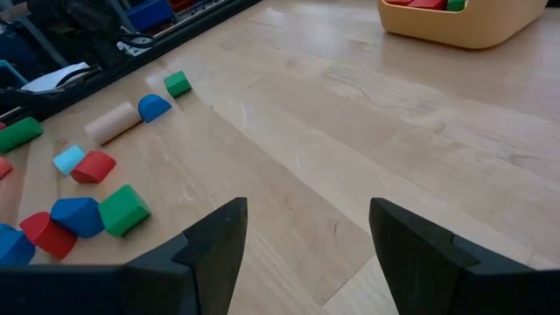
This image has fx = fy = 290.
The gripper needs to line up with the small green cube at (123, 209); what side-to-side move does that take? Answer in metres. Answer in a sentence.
Lining my fingers up with the small green cube at (123, 209) takes a sideways move of 0.134m left.
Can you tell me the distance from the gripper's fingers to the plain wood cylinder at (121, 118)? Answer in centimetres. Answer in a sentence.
Measured from the fingertips, the plain wood cylinder at (121, 118) is 32.9cm away.
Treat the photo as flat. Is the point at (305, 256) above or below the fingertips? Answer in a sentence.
In the photo, the point at (305, 256) is below the fingertips.
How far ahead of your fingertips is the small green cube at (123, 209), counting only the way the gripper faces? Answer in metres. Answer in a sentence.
The approach depth from the fingertips to the small green cube at (123, 209) is about 0.098m.
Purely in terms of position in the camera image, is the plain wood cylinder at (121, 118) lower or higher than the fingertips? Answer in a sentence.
The plain wood cylinder at (121, 118) is higher in the camera image.
